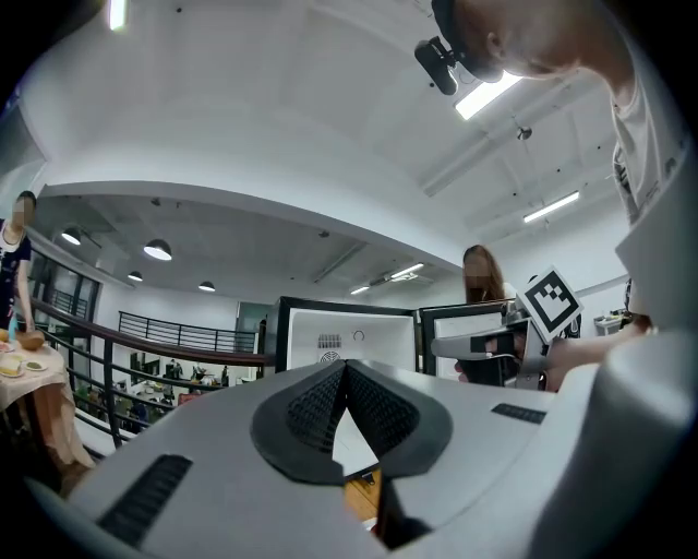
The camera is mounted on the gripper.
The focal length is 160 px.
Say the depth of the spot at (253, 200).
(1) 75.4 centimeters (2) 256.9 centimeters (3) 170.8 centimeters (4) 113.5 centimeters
4
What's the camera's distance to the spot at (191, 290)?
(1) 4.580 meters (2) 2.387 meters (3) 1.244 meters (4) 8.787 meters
1
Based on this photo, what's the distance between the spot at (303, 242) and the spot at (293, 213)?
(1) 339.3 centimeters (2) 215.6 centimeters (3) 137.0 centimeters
2
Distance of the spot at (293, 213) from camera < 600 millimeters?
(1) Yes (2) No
2
